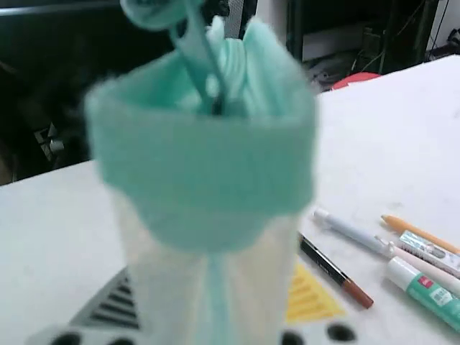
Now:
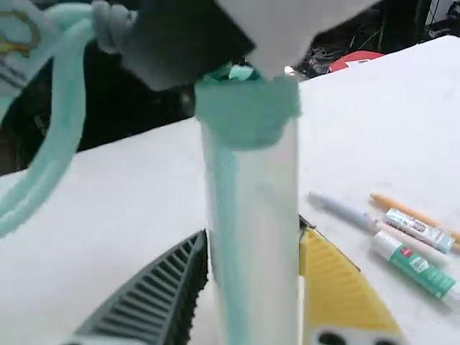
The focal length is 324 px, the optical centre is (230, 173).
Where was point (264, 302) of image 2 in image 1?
out of view
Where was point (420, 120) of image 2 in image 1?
[431, 138]
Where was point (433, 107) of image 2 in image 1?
[445, 125]
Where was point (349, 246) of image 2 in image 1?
[360, 274]
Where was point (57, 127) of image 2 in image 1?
moved
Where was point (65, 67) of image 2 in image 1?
moved
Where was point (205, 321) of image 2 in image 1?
out of view
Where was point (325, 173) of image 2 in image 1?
[331, 192]
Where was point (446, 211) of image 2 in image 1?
out of view
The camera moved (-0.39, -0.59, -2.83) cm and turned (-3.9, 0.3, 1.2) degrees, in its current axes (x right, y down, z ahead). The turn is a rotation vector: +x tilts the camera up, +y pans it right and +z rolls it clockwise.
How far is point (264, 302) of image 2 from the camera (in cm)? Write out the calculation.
In image 1: out of view, so can't triangulate
Estimated depth ≈ 12.5 cm
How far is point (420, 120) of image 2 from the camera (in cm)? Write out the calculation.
In image 1: (431, 138)
Lens distortion: small
With the camera's turn undone = (431, 138) rotated by (3.9, -0.3, -1.2) degrees = (430, 111)
Shift in x = 430 - 420 = 10 px
Pixels from centre = 430 - 230 = 200 px
Depth = (focal length * move right - pixels from centre * move ahead) / shift = (324 * (-0.39) - 200 * (-2.83)) / 10 = (-126.36 - (-566)) / 10 = 439.64 / 10 = 44.0 cm
